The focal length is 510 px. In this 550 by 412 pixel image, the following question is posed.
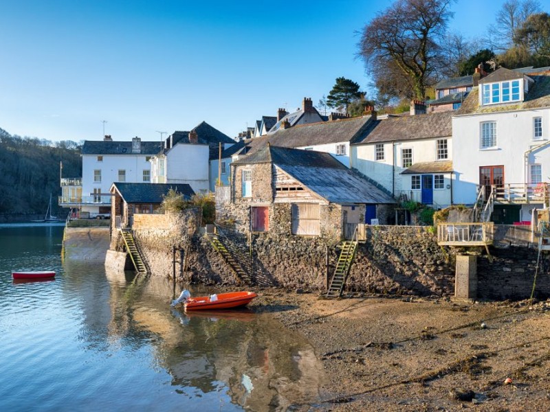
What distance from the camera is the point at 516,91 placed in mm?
29234

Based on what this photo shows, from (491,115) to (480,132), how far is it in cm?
116

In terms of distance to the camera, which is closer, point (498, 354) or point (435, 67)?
point (498, 354)

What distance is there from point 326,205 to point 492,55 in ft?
135

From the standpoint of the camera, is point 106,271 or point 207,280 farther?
point 106,271

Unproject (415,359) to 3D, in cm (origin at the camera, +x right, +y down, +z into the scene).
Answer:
(463, 506, 1691)

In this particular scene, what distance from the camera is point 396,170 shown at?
115ft

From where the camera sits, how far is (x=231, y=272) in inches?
1228

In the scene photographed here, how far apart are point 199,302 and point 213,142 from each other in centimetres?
3296

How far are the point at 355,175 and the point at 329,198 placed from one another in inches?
327

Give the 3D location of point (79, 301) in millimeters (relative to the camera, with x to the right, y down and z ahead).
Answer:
(-10890, 5301, 28609)

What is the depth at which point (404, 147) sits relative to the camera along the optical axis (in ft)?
114

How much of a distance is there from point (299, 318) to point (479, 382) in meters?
9.33

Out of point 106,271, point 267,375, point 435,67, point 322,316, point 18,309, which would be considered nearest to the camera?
point 267,375

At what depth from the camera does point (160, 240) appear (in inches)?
1401

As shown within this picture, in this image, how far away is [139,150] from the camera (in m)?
67.8

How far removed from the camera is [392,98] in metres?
66.6

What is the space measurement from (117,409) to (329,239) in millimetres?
15764

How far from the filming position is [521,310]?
2161cm

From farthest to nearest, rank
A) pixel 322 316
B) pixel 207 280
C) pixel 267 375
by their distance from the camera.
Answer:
pixel 207 280 > pixel 322 316 > pixel 267 375

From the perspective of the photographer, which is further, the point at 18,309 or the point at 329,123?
the point at 329,123

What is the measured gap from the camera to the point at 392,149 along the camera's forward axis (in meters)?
35.3

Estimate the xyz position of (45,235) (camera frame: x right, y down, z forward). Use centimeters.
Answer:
(-3519, 447, 7862)
